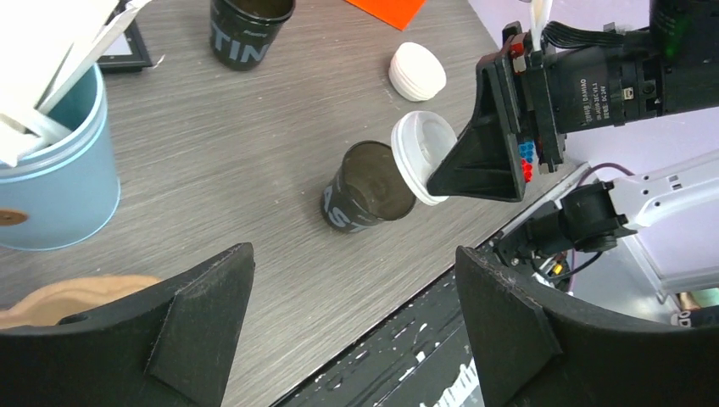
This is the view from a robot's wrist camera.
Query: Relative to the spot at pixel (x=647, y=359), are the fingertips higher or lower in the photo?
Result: Higher.
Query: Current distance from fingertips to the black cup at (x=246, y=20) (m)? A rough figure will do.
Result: 0.32 metres.
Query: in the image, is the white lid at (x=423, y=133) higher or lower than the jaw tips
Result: Higher.
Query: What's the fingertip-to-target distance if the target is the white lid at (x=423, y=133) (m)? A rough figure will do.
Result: 0.20 metres.
